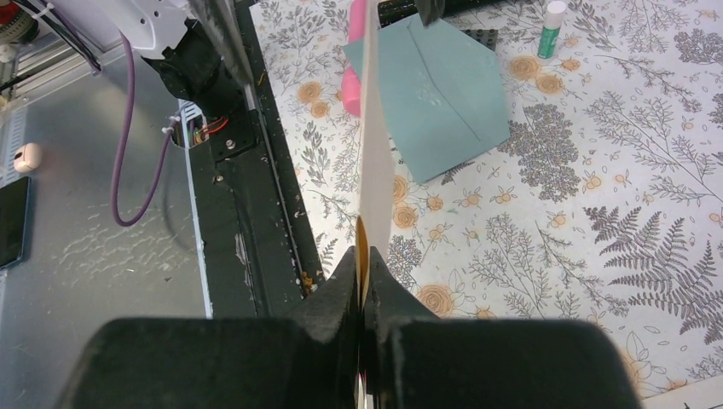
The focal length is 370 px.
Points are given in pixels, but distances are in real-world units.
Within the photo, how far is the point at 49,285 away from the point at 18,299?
5.7 centimetres

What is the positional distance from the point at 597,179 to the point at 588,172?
0.01m

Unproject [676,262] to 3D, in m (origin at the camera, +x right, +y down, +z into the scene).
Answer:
(0.304, 0.053, 0.356)

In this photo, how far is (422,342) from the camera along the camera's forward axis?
1.26 inches

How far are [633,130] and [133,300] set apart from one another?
2.163 feet

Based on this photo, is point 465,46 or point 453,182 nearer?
point 453,182

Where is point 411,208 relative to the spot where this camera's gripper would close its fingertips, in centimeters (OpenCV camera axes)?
(5.7, -1.9, 29.8)

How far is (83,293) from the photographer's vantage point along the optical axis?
0.52m

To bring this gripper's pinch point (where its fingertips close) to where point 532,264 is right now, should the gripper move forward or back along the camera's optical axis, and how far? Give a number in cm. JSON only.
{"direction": "forward", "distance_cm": 23.9}

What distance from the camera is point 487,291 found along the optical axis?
39.0 centimetres

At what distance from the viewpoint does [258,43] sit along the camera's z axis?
0.63 metres

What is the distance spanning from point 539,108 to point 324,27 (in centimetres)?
36.5

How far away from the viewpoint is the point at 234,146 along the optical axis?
54.7 centimetres

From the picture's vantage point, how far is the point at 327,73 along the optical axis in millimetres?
564

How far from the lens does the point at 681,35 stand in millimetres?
442

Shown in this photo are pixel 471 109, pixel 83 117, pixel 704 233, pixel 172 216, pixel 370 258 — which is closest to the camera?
pixel 370 258

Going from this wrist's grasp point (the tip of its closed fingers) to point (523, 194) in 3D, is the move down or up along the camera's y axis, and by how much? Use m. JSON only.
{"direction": "up", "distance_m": 0.034}

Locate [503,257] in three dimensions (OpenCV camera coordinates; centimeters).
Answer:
(15.0, 5.3, 39.9)

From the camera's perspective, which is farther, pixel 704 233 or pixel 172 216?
pixel 172 216

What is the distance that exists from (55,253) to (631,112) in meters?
0.82

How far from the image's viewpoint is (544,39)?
441mm

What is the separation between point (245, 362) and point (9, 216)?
832 mm

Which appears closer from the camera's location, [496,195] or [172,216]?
[496,195]

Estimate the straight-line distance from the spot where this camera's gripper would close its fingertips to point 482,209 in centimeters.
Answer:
30.7

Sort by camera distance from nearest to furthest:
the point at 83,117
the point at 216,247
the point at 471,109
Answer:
the point at 471,109 < the point at 216,247 < the point at 83,117

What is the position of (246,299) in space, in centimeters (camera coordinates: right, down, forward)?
(-14.6, 11.2, 45.3)

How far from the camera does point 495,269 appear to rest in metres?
0.40
